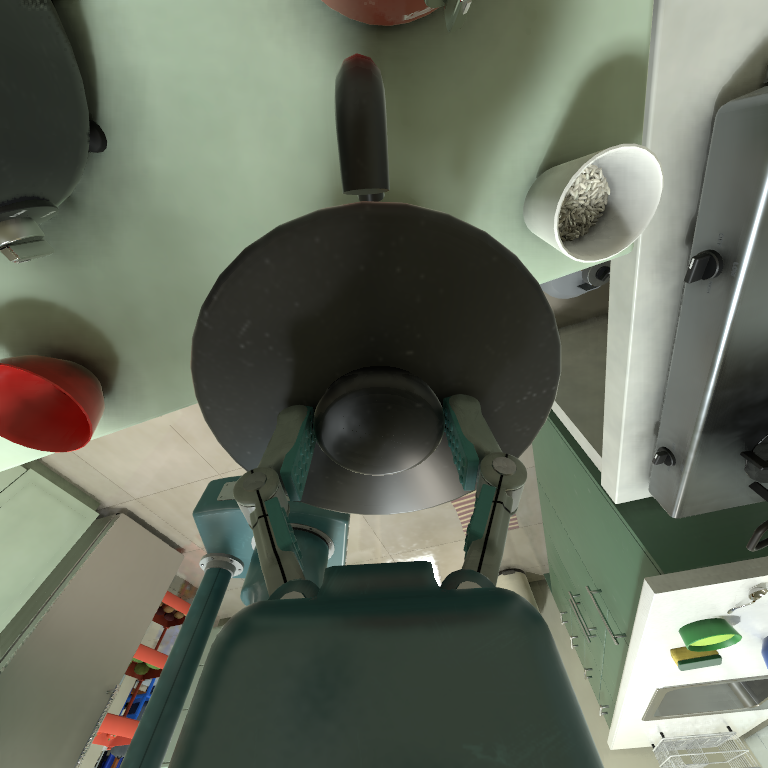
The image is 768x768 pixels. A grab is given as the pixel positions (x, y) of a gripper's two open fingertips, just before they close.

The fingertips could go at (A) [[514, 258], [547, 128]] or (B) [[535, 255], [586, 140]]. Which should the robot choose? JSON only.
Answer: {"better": "B", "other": "slips"}

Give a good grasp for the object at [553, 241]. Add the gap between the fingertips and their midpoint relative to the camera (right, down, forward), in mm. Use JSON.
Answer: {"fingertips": [[539, 257], [581, 138]], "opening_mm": 90, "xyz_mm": [154, -159, 268]}

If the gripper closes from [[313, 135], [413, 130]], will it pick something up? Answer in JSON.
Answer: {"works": true}

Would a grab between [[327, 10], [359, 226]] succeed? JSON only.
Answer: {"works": true}

